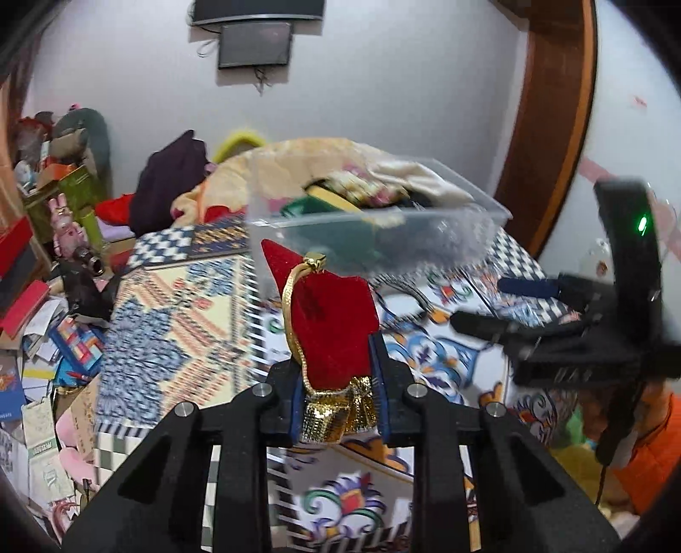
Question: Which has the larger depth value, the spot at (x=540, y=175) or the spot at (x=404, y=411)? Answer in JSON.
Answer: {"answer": "spot at (x=540, y=175)"}

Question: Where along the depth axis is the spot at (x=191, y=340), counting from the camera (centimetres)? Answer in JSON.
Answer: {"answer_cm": 17.5}

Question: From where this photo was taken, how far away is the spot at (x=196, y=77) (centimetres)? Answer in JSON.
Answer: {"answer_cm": 97.0}

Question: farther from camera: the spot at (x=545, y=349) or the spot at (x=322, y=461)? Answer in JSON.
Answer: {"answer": "spot at (x=322, y=461)"}

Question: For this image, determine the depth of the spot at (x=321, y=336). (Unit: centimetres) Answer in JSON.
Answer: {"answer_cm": 11.4}

